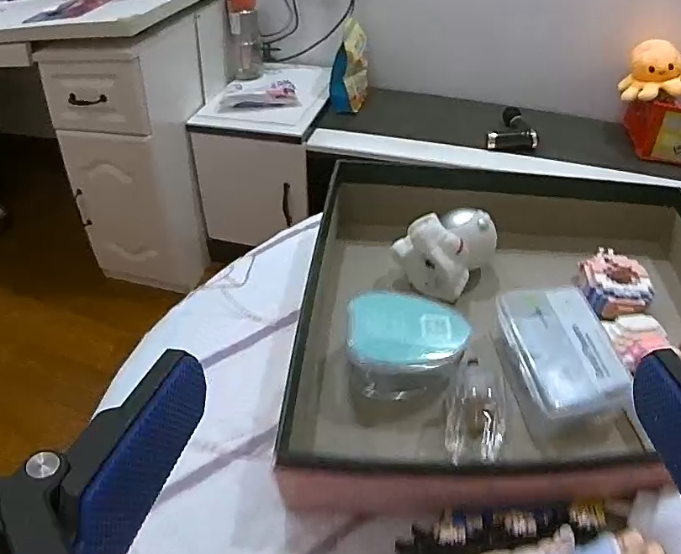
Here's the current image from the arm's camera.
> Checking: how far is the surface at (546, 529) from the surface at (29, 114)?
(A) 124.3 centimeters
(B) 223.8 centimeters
B
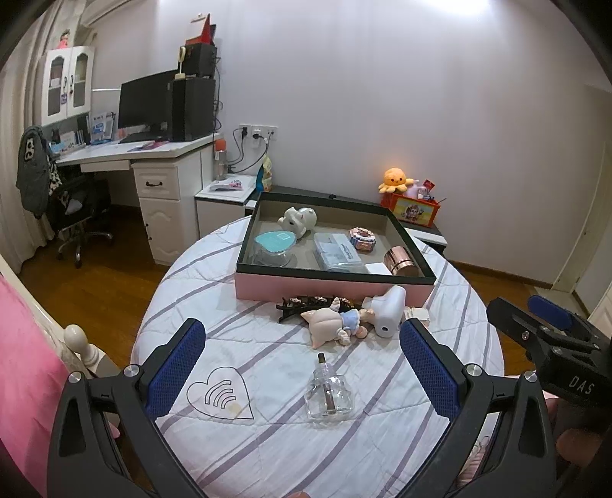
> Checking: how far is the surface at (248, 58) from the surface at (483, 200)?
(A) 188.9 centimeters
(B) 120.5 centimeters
A
